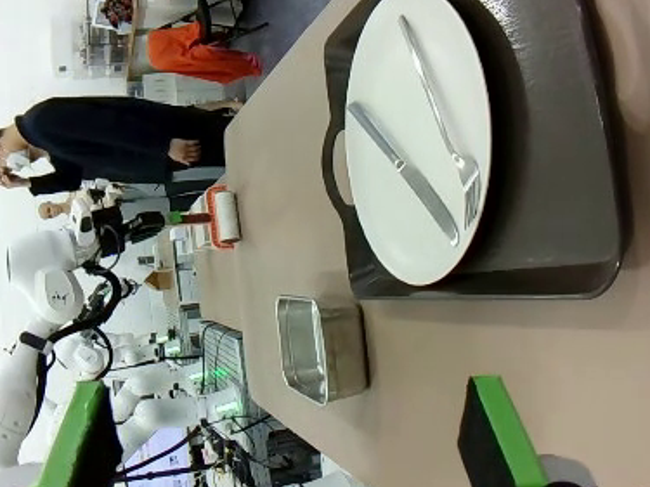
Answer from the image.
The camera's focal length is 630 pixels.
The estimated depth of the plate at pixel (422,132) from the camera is 53.4 cm.
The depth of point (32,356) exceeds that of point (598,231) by 66.5 cm.
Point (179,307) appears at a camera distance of 435.9 cm.
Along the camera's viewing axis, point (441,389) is 56.7 cm out.
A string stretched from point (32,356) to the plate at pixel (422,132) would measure 83.8 cm.
